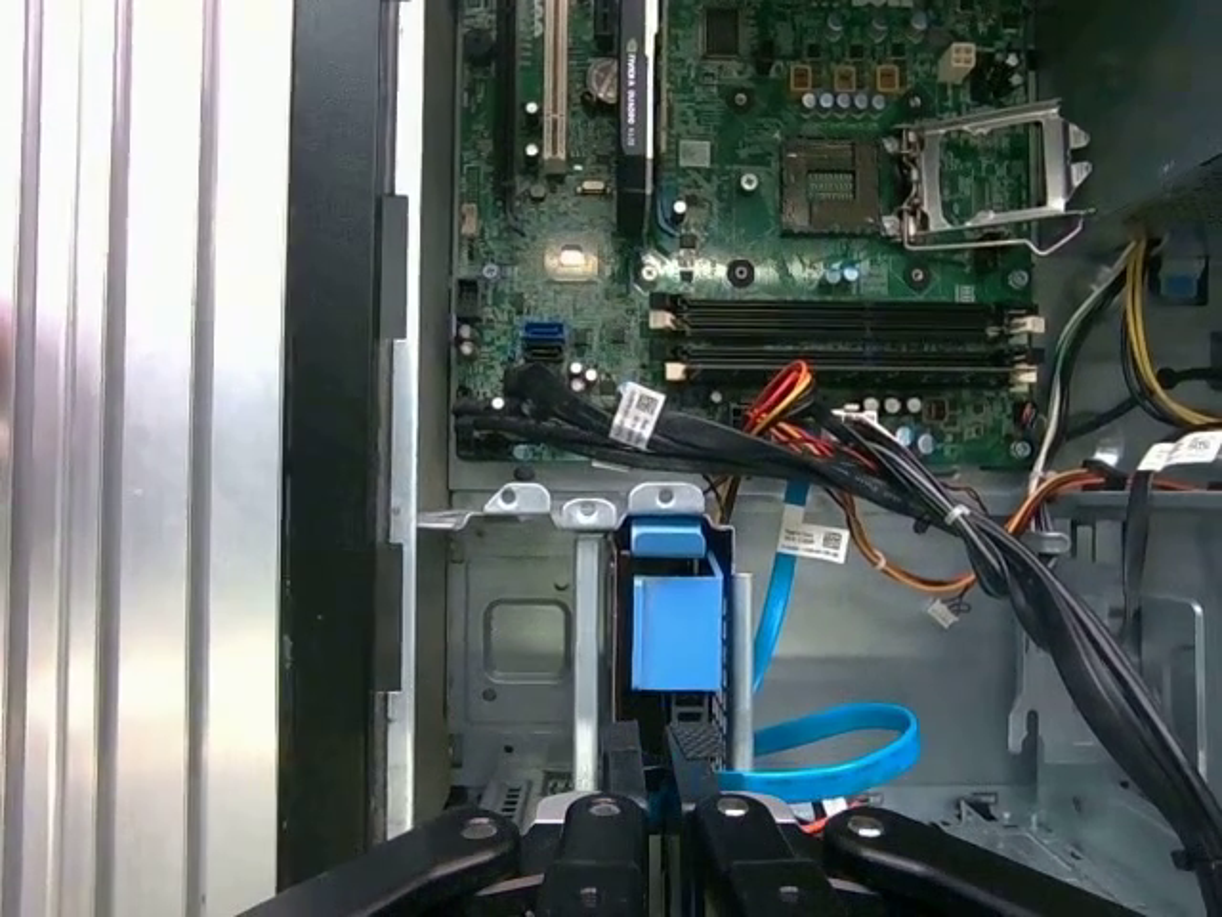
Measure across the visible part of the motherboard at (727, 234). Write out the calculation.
Physical size ≈ 22.5 cm
Endpoints: (455, 234), (1003, 234)
Size in the image = 1003 − 455 = 548 px
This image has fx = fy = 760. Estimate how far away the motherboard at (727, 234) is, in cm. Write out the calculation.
Depth = focal length × physical size ÷ size in the image = 760 × 22.5 ÷ 548 = 31.2 cm
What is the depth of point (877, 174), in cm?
31.7
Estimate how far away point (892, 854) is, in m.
0.102
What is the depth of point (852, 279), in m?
0.311
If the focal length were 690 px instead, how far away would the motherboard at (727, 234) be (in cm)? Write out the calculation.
Depth = focal length × physical size ÷ size in the image = 690 × 22.5 ÷ 548 = 28.3 cm
